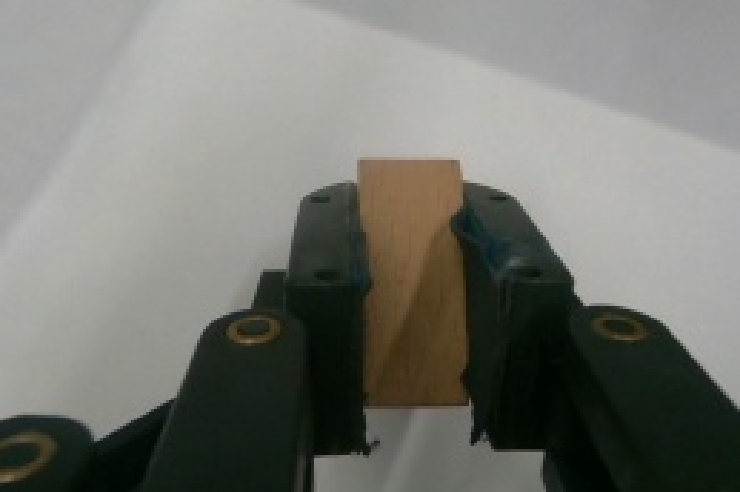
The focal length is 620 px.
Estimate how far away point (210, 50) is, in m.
0.134
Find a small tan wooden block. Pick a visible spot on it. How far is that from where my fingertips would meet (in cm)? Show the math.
Where the fingertips would meet: at (399, 250), depth ≈ 10.8 cm
Small tan wooden block: at (410, 190), depth ≈ 10.0 cm
Ahead = object depth - fingertip depth = 10.0 - 10.8 = -0.8 cm
Right of the fingertips ≈ 0.1 cm
Down from the fingertips ≈ -0.9 cm
Straight-line distance = √(ahead² + right² + down²) = √((-0.8)² + 0.1² + (-0.9)²) = 1.2 cm
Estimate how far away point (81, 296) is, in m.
0.122
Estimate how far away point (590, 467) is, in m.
0.077
